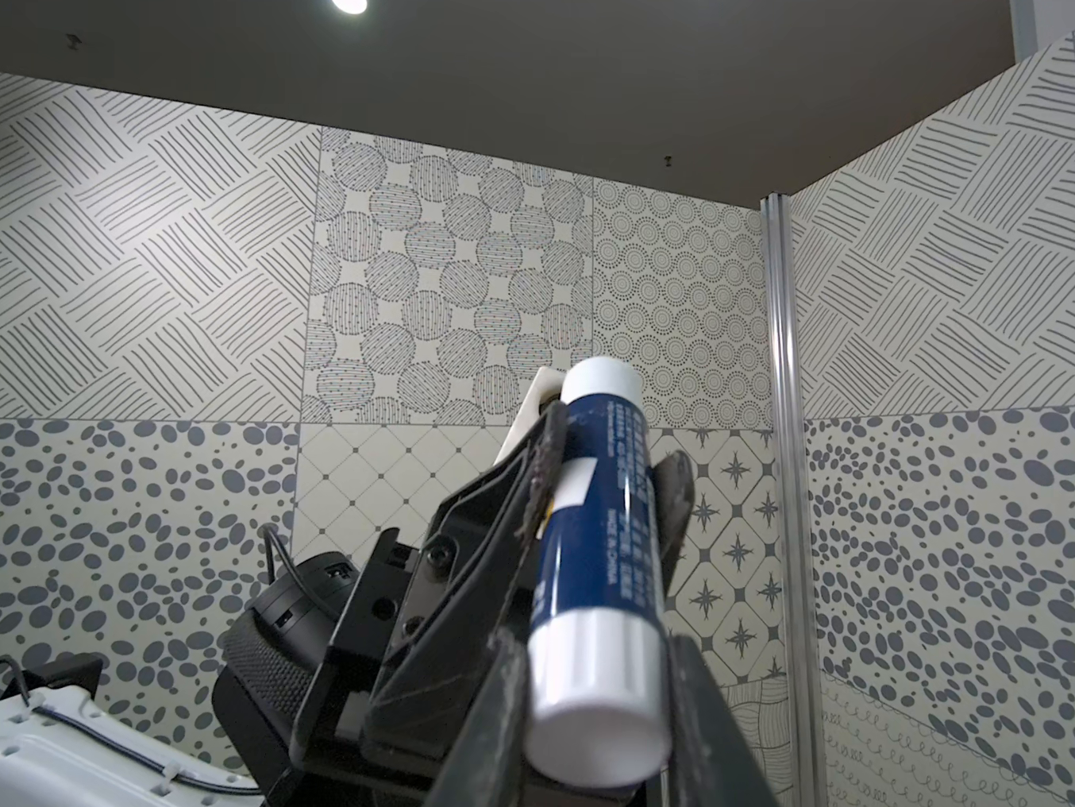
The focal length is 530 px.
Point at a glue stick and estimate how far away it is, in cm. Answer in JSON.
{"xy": [597, 527], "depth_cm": 9.9}
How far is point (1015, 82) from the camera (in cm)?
55.1
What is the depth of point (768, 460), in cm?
82.9
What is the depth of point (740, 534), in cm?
79.3
